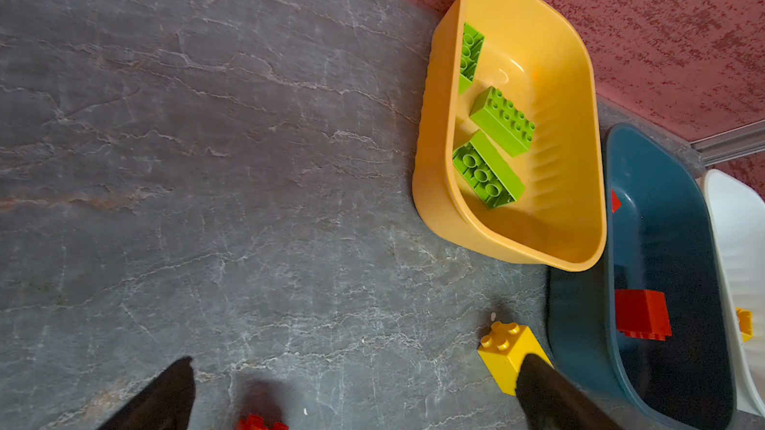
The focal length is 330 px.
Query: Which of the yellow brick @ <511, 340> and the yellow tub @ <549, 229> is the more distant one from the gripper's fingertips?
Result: yellow tub
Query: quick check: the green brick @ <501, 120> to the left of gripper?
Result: No
